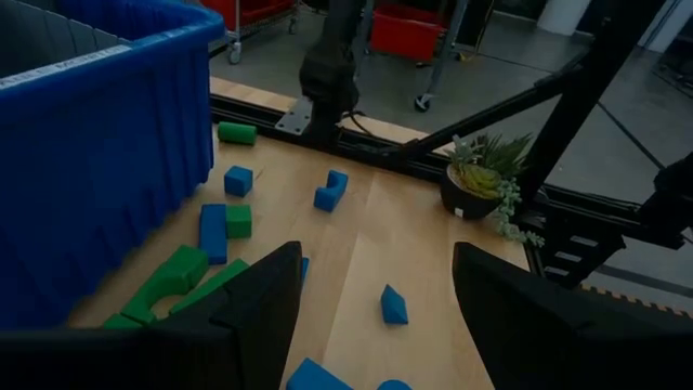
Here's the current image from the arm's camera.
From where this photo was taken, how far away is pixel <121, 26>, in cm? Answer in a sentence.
Pixel <121, 26> is at a depth of 40 cm.
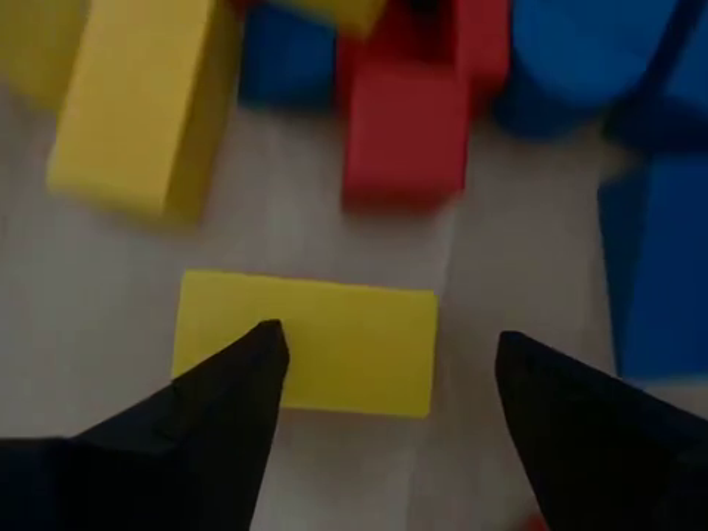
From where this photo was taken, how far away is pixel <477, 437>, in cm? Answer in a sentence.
Pixel <477, 437> is at a depth of 14 cm.
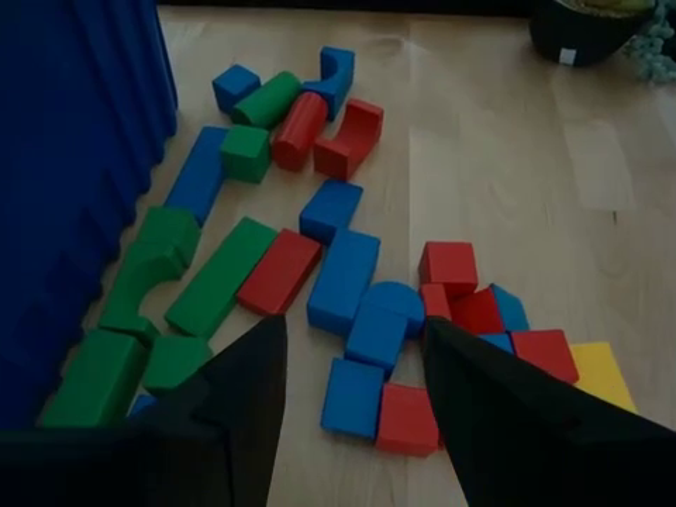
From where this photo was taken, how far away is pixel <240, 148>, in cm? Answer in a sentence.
Pixel <240, 148> is at a depth of 34 cm.
